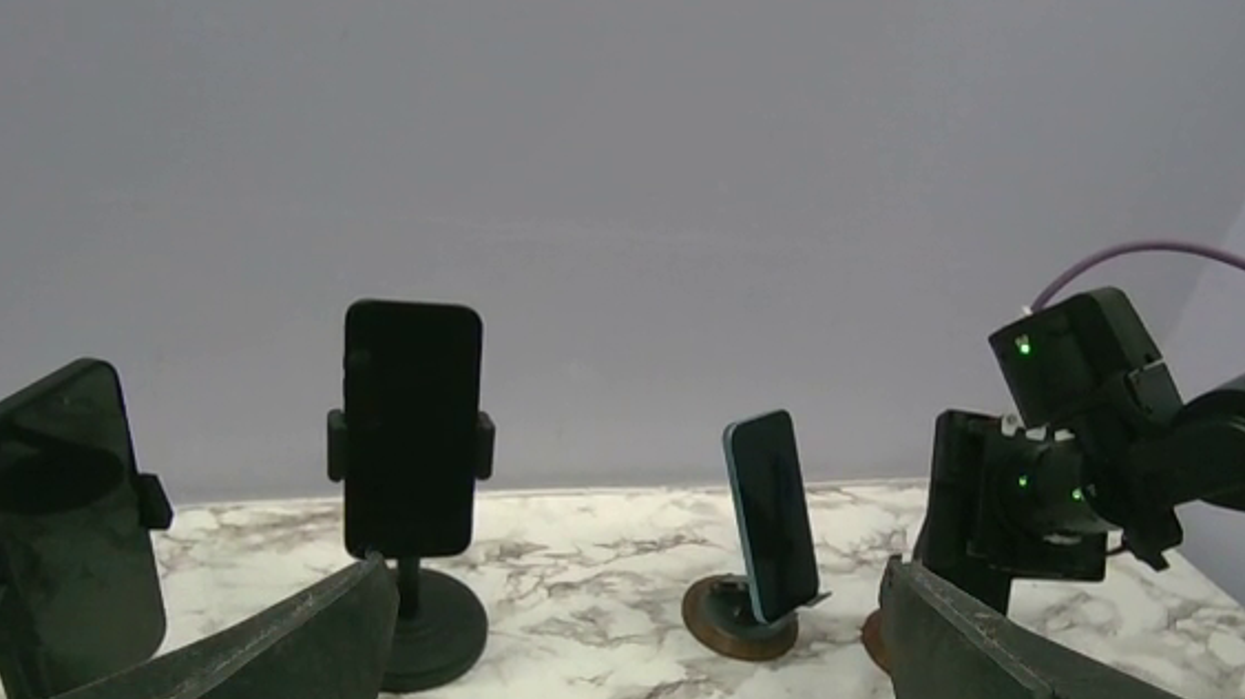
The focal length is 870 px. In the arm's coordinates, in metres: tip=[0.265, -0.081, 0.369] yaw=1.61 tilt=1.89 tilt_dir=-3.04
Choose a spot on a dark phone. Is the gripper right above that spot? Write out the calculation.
Dark phone: pixel (49, 472)
Going straight down, the gripper lands: below the picture
Gap right in the picture ≈ -0.201 m
Gap up in the picture ≈ 0.146 m
Picture right, in the arm's axes = (cos(yaw), sin(yaw)) = (cos(1.61), sin(1.61)) = (-0.039, 0.999)
Picture up, in the arm's axes = (-sin(yaw), cos(yaw)) = (-0.999, -0.039)
Move = gap right · picture right + gap up · picture up = -0.201 · (-0.039, 0.999) + 0.146 · (-0.999, -0.039) = (-0.138, -0.206) m
Target = tip + move = (0.265, -0.081) + (-0.138, -0.206) = (0.127, -0.287) m
Length of the move = √((-0.138)² + (-0.206)²) = 0.248 m
Lined up (within 0.02 m)? 0.248 ≥ 0.02, so no
